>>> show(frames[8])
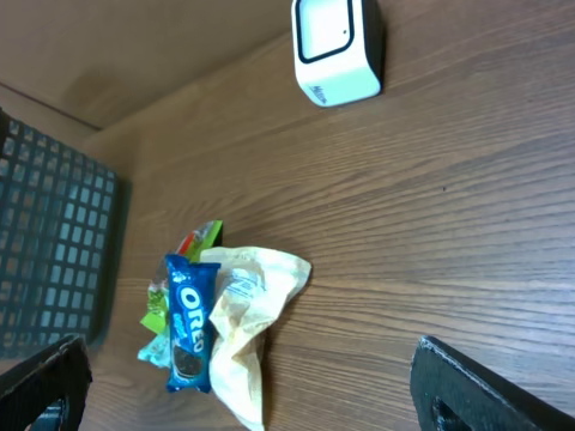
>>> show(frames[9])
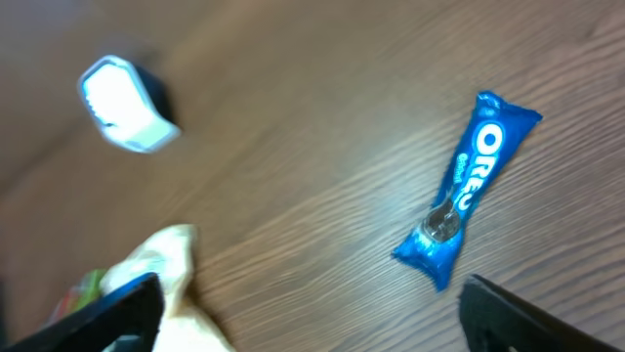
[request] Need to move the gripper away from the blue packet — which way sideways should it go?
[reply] Left.
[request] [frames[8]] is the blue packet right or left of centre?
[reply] Left.
